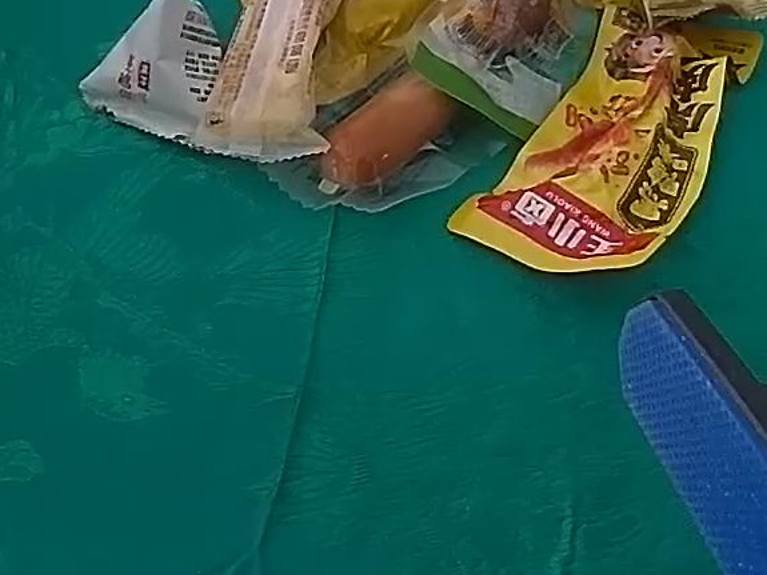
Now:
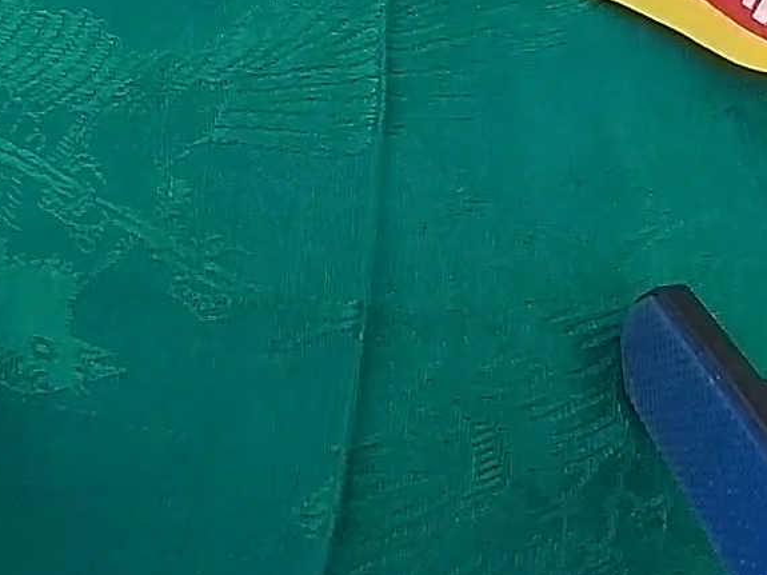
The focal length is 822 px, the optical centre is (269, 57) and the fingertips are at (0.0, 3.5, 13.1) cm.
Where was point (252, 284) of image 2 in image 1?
[241, 374]
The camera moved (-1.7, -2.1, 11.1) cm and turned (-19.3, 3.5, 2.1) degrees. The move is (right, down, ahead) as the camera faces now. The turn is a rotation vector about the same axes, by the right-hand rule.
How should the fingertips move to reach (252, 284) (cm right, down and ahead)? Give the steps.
Match in image 1: (241, 374)
Lens distortion: too large to triangulate
Depth by eye ≈ 11.5 cm
Right of the camera = (x - centre x) * depth / focal length = (252 - 269) * 11.5 / 822 = -0.2 cm
Down from the camera = (y - centre y) * depth / focal length = (284 - 57) * 11.5 / 822 = 3.2 cm
From the fingertips = (right, down, depth) - fingertips = (-0.2, 3.2, 11.5) - (0.0, 3.5, 13.1) = (-0.2, -0.3, -1.6) cm
Between the fingers? yes
